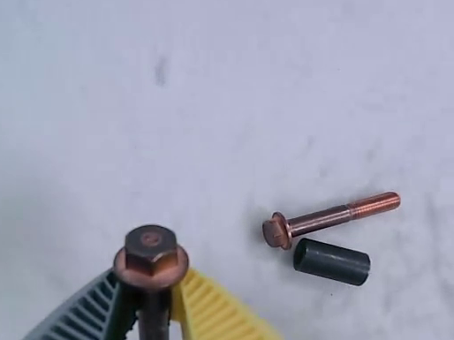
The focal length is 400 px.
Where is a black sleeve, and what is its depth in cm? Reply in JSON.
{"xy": [330, 261], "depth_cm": 20.3}
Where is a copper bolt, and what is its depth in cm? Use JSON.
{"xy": [151, 255], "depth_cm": 10.6}
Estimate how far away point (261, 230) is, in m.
0.222
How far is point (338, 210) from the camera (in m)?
0.214
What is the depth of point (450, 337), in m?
0.214
